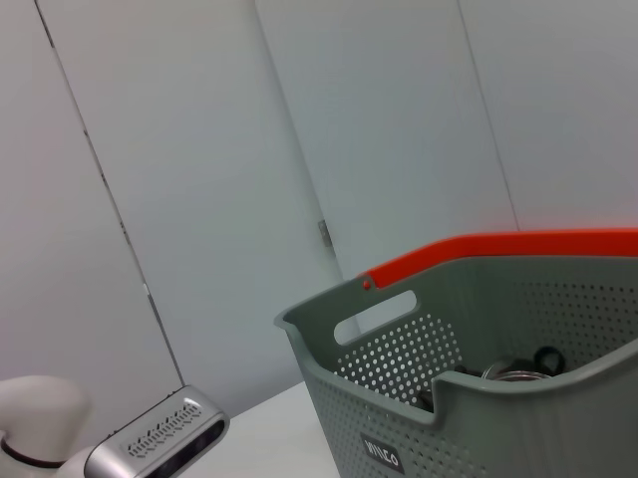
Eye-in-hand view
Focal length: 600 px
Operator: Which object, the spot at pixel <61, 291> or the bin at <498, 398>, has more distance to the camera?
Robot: the spot at pixel <61, 291>
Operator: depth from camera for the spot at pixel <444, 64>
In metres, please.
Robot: 0.655 m
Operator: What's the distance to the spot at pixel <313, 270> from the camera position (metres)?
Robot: 1.005 m
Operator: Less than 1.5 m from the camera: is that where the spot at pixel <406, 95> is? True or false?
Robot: true
